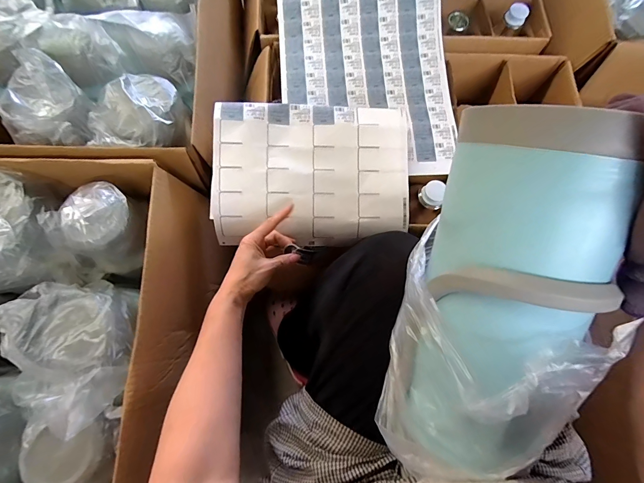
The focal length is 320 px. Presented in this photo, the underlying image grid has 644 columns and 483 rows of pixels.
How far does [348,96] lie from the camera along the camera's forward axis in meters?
0.576

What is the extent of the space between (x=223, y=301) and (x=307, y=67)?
1.446ft

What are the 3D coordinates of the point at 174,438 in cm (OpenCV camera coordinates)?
(-14.6, 19.6, 32.0)

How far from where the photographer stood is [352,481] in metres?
0.348

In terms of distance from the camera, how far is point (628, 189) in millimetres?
201

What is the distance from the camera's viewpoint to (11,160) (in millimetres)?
469

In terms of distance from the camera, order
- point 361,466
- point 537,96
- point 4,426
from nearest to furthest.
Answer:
point 361,466
point 4,426
point 537,96

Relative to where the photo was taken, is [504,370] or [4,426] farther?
[4,426]

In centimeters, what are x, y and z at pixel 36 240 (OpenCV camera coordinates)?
(-40.7, -0.1, 45.7)

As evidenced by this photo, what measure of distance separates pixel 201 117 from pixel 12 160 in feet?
0.908

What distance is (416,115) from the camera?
579 mm

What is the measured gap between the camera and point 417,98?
58.5 centimetres

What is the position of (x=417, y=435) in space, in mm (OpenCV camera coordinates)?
(89, 181, 299)

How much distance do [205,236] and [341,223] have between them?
22.7cm

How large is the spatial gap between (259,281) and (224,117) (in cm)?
26.2

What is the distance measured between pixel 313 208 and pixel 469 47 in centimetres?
47.8

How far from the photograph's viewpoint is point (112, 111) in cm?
48.8

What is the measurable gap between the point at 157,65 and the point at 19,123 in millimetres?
224

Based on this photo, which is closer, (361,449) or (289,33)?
(361,449)

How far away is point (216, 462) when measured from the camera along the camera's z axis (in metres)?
0.316

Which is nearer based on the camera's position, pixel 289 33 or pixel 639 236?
pixel 639 236

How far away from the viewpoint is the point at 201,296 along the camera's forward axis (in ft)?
1.687

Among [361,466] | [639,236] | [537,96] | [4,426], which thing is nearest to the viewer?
[639,236]
